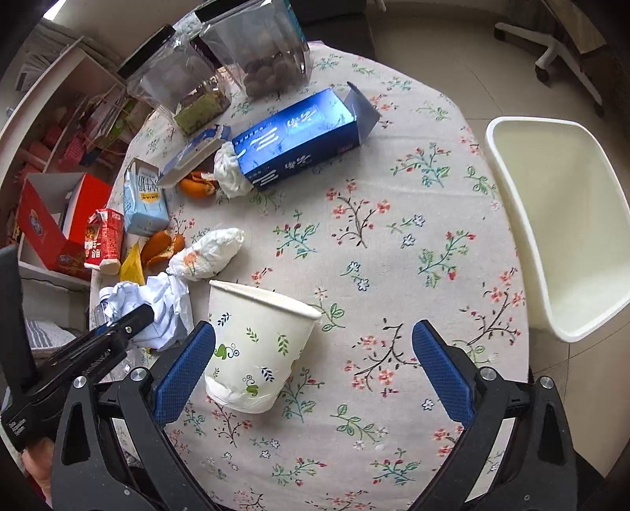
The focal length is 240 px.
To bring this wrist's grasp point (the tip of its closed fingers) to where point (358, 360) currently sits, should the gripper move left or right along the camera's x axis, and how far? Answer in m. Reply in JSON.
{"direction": "right", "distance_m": 0.030}

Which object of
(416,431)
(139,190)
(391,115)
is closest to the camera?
(416,431)

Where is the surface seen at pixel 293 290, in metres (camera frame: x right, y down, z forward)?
(-0.017, 0.026, 0.189)

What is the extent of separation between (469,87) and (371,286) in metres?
0.709

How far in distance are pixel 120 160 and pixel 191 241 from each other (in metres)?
1.288

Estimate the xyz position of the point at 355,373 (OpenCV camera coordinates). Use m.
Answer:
(0.029, 0.084, 0.160)

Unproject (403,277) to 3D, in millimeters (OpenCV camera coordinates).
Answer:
(63, 15, 167)

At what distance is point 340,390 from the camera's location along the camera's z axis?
0.522ft

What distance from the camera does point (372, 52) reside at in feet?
1.398

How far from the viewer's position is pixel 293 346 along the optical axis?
141 mm

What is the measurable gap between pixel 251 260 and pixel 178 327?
88 millimetres

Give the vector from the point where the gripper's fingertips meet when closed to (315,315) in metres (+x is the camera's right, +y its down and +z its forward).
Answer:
(-0.001, -0.001, 0.015)

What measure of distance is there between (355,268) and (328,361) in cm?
7.3

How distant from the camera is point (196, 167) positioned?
24.9cm

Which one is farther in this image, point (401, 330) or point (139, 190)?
point (139, 190)

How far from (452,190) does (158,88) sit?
13.87 inches

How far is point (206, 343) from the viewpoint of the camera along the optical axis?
0.338 feet

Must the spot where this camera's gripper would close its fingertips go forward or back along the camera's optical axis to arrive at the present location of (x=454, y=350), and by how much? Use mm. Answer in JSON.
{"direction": "back", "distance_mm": 48}

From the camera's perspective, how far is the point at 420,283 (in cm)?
16.2

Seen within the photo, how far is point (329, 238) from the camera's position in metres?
0.191

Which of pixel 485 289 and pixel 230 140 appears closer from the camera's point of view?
pixel 485 289

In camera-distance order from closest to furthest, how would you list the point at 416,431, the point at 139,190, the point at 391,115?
1. the point at 416,431
2. the point at 391,115
3. the point at 139,190

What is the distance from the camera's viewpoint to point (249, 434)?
0.168 meters

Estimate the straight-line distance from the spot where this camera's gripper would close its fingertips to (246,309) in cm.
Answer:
4.3

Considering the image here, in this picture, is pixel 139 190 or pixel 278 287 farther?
pixel 139 190

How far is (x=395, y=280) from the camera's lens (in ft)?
0.552

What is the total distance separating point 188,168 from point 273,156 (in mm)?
124
